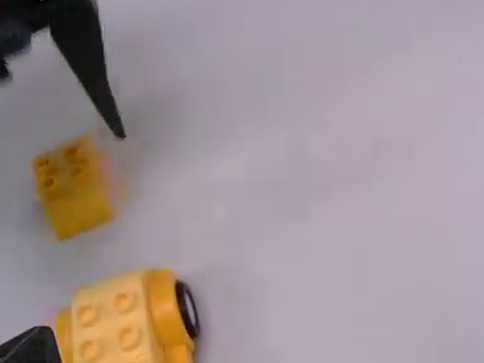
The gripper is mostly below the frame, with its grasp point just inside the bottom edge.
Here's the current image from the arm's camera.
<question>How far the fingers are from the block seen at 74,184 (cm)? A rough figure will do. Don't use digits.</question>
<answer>Twenty-three centimetres.</answer>
